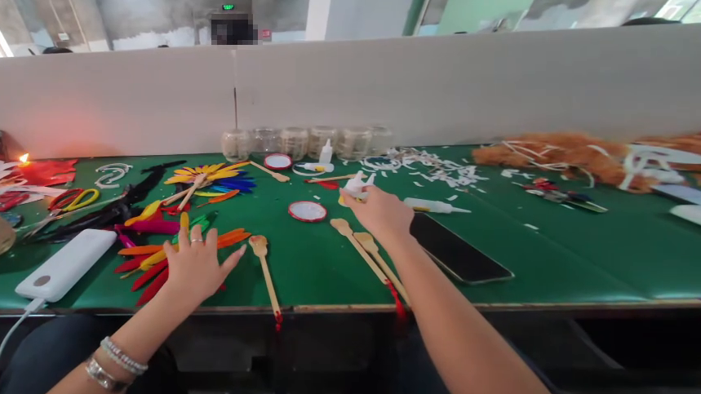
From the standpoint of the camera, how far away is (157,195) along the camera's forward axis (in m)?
0.49

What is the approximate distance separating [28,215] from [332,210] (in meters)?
0.66

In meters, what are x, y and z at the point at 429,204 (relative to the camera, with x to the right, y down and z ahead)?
(0.139, 0.014, 0.646)

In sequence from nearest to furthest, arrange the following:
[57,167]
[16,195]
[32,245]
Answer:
1. [32,245]
2. [16,195]
3. [57,167]

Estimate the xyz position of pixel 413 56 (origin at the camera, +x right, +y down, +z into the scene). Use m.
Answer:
(0.268, -0.814, 1.264)

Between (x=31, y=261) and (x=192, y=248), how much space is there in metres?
0.31

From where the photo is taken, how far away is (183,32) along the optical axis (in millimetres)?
4798

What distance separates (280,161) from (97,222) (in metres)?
0.48

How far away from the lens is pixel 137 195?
1.552 ft

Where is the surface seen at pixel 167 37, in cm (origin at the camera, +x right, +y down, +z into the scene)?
(-397.9, -509.3, 449.6)

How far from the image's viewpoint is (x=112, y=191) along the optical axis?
46.9 centimetres

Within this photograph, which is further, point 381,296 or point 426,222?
point 426,222

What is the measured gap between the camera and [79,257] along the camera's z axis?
0.29 metres

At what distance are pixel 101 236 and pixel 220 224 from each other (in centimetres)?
21.8

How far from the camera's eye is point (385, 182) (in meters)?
0.75

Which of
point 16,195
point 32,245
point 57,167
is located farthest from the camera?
point 57,167

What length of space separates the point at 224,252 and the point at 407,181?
51.5cm

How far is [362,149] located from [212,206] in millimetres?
501

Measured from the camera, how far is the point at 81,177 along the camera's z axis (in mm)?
486

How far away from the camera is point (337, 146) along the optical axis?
2.583 ft

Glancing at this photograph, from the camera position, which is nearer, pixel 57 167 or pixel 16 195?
pixel 16 195

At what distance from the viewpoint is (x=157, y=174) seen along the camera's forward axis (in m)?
0.57
